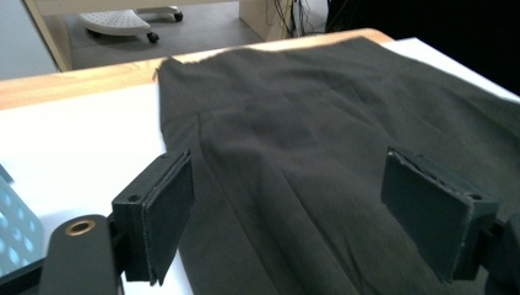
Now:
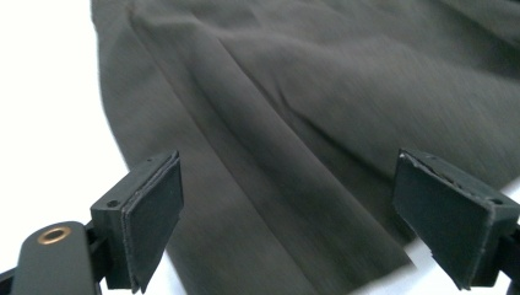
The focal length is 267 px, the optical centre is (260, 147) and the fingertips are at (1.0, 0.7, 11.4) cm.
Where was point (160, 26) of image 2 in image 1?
[227, 152]
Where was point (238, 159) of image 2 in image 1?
out of view
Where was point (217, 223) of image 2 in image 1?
out of view
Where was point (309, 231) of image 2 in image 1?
out of view
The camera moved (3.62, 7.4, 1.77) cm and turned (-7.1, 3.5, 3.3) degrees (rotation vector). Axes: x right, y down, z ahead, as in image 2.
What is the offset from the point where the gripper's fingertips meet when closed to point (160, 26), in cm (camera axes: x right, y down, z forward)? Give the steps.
In image 1: (227, 152)
Lens distortion: small
Corrected for the turn = (227, 152) rotated by (7.1, -3.5, -3.3) degrees = (209, 121)
Disparity in y = 121 − 26 = 95 px
Pixels from centre = 121 − 147 = -26 px
Depth = (focal length × move down − pixels from centre × move ahead) / disparity = (267 × 7.4 − (-26) × 1.77) / 95 = (1975.8 − (-46.02)) / 95 = 2021.82 / 95 = 21.3 cm
Right of the camera = (x − centre x) × depth / focal length = (160 − 260) × 21.3 / 267 = -8.0 cm
Down from the camera = (y − centre y) × depth / focal length = (26 − 147) × 21.3 / 267 = -9.7 cm
Offset = (right, down, depth) − fingertips = (-8.0, -9.7, 21.3) − (1.0, 0.7, 11.4) = (-9.0, -10.4, 9.9) cm
Would closing now pinch that exact spot? no
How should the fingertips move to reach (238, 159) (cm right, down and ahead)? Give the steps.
In image 1: out of view, so can't triangulate
Depth by eye ≈ 15.3 cm
Right of the camera = (x − centre x) × depth / focal length = (238 − 260) × 15.3 / 267 = -1.3 cm
Down from the camera = (y − centre y) × depth / focal length = (159 − 147) × 15.3 / 267 = 0.7 cm
Offset = (right, down, depth) − fingertips = (-1.3, 0.7, 15.3) − (1.0, 0.7, 11.4) = (-2.3, 0.0, 3.9) cm
Would closing now pinch that exact spot? no
